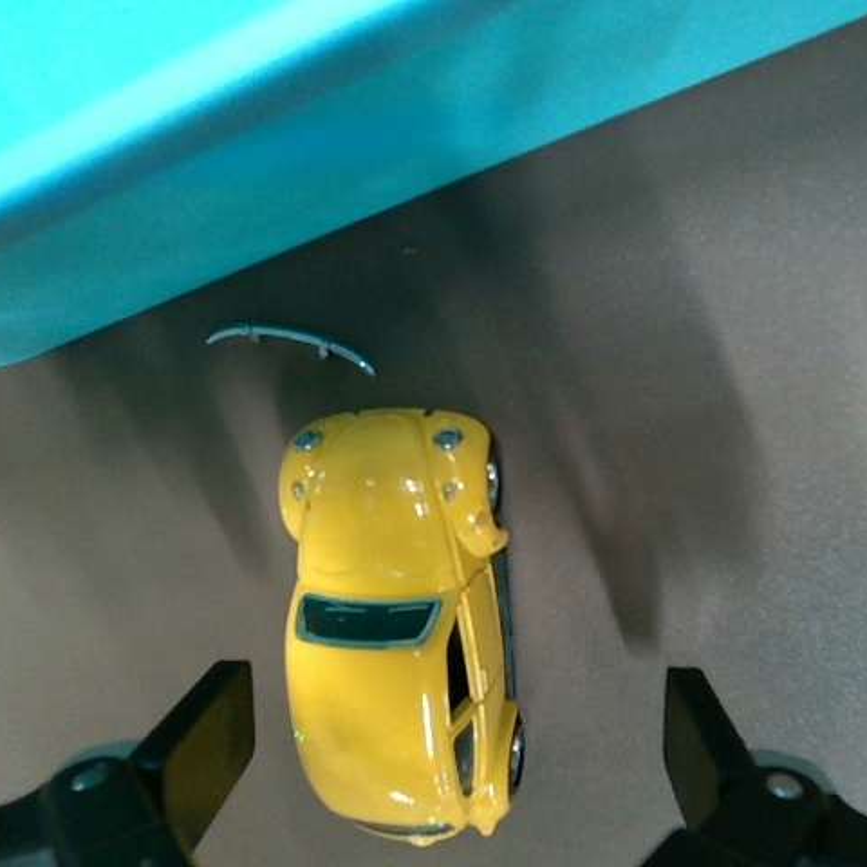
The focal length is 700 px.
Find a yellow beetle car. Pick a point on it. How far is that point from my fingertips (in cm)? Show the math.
Where the fingertips would meet: pixel (460, 706), depth: about 16.4 cm
Yellow beetle car: pixel (400, 663), depth: about 13.7 cm
Forward = object depth - fingertip depth = 13.7 - 16.4 = -2.7 cm
Right of the fingertips: about -1.0 cm
Down from the fingertips: about -1.9 cm
Distance = sqrt(forward^2 + right^2 + down^2) = sqrt((-2.7)^2 + (-1.0)^2 + (-1.9)^2) = 3.4 cm
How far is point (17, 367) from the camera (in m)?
0.179
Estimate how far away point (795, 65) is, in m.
0.129
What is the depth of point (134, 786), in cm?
10.5
